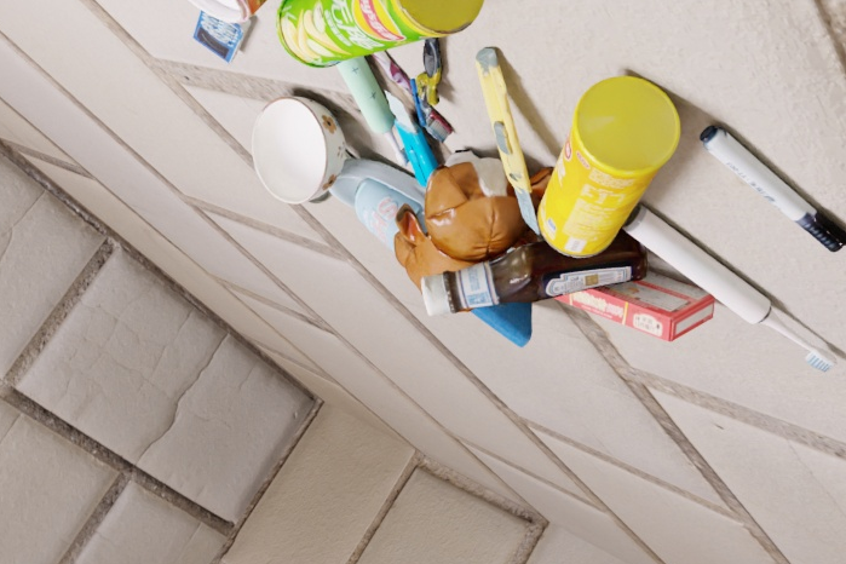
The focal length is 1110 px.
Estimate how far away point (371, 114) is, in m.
1.035
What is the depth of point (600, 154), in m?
0.798
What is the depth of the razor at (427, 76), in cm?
90.8
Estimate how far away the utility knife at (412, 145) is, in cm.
106.8
